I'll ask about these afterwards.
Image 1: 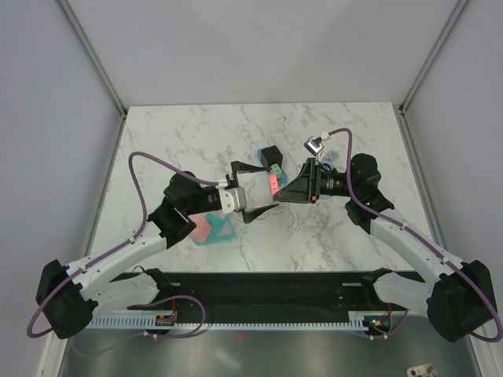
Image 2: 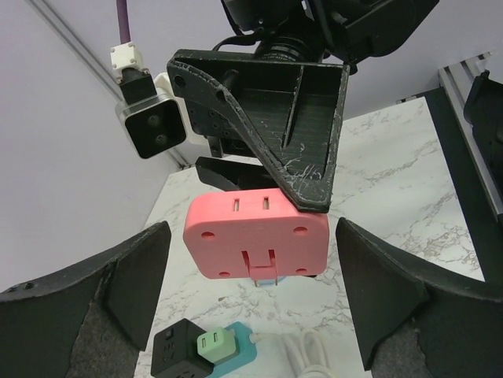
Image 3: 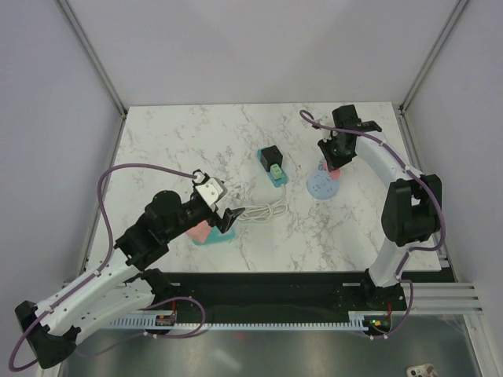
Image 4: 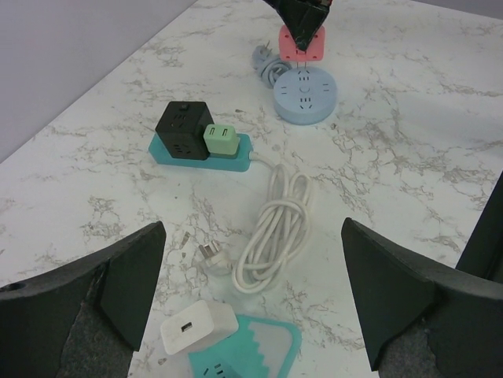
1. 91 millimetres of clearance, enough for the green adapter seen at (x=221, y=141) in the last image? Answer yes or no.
yes
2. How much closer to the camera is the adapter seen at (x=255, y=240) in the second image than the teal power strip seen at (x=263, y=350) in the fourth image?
170 millimetres
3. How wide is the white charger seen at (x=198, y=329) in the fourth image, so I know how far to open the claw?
32 millimetres
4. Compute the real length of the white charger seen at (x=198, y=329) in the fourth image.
77 millimetres
